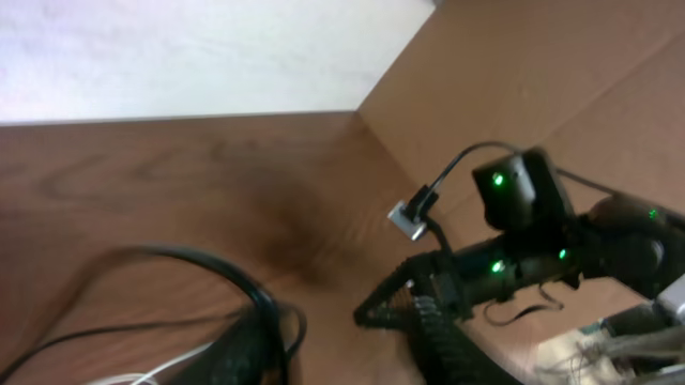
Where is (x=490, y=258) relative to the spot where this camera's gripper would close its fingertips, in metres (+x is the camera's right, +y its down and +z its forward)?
(0.138, 0.028, 0.231)

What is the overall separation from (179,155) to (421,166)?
0.646 metres

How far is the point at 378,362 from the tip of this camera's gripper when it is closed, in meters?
0.506

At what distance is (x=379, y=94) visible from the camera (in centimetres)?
100.8

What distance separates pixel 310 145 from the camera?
2.626ft

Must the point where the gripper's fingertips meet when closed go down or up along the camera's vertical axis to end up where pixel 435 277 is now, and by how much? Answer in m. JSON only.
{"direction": "down", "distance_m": 0.039}

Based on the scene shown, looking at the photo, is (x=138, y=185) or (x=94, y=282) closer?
(x=94, y=282)

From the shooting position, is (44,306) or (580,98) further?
(580,98)

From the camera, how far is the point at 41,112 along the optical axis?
44.0 cm

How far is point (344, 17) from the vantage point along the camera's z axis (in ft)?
2.204

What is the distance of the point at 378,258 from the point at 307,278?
0.188 m

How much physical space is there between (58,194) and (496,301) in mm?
503

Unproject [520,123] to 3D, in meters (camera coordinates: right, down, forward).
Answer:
(0.412, -0.163, 0.811)

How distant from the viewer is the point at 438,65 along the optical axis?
889 mm

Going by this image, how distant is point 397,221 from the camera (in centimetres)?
36.1

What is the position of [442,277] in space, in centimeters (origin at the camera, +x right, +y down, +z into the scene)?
(8.5, 7.4, 30.2)

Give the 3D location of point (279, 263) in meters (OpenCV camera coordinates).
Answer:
(-0.102, 0.111, 0.546)

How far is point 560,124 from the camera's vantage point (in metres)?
0.766

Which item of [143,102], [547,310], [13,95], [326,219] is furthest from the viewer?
[547,310]

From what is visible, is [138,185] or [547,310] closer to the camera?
[138,185]

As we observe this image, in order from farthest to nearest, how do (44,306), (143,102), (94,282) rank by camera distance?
(143,102) > (94,282) > (44,306)

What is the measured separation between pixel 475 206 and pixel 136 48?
2.663ft

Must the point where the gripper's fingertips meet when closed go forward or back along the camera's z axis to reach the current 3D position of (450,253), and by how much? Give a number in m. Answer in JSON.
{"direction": "forward", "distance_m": 0.239}

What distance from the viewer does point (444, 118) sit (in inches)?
35.94

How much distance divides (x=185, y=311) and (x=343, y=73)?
0.634 metres

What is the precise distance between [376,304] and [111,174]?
39.7 cm

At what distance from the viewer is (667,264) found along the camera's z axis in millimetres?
260
